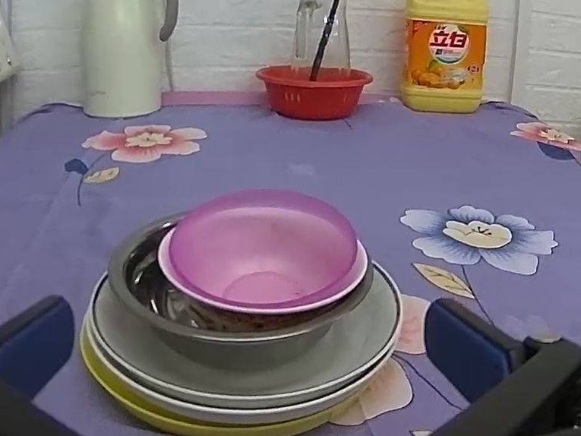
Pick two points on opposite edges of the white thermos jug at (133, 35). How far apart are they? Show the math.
Actual size: about 13.5 cm
Opposite edges: (82, 29), (166, 40)
Size in the image = sqrt((166 - 82)^2 + (40 - 29)^2) = 85 px
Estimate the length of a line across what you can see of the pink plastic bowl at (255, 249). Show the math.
Actual size: about 10.2 cm
Opposite edges: (168, 250), (358, 250)
Size in the image = 358 - 168 = 190 px
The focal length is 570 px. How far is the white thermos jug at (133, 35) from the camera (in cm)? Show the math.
Depth = focal length * actual size / size in the image = 570 * 13.5 / 85 = 90.5 cm
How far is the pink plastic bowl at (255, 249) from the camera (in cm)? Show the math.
Depth = focal length * actual size / size in the image = 570 * 10.2 / 190 = 30.6 cm
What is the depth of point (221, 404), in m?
0.238
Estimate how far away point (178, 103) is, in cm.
95.3
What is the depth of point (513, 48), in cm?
102.3
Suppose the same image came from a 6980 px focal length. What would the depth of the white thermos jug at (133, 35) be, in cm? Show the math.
Depth = focal length * actual size / size in the image = 6980 * 13.5 / 85 = 1108.6 cm
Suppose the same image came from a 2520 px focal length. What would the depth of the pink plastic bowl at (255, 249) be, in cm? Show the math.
Depth = focal length * actual size / size in the image = 2520 * 10.2 / 190 = 135.3 cm
